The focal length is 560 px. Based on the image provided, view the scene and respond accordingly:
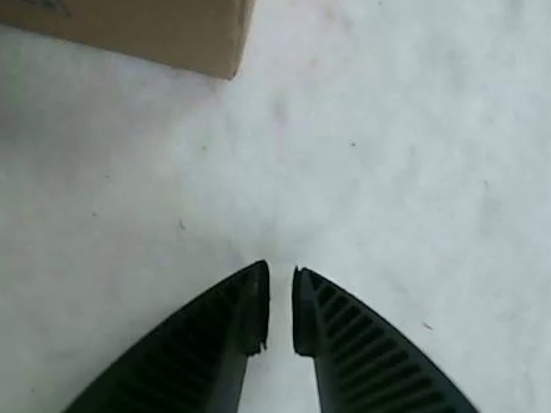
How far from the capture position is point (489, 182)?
0.555 ft

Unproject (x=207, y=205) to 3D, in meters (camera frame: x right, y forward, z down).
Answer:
(-0.019, 0.160, 0.000)

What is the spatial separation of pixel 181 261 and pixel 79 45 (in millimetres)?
66

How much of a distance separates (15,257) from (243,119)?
7.2cm

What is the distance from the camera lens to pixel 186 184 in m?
0.160

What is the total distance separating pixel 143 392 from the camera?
9.8 cm

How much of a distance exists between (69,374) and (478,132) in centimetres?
13.6

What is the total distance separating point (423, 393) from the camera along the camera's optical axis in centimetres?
9.6

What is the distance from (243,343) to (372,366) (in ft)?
0.101

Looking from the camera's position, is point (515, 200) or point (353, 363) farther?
point (515, 200)

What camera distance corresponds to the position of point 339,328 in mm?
115

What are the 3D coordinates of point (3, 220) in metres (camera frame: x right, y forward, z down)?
(-0.072, 0.155, 0.004)

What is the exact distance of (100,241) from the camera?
157 mm

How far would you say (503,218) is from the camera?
0.552 feet

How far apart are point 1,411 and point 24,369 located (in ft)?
0.038

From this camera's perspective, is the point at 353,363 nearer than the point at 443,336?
Yes

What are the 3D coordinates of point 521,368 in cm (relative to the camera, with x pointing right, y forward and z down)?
(7.4, 16.3, 4.9)

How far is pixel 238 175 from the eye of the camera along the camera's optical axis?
0.532ft

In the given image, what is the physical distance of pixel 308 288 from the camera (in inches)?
5.06

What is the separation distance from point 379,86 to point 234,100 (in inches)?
1.72
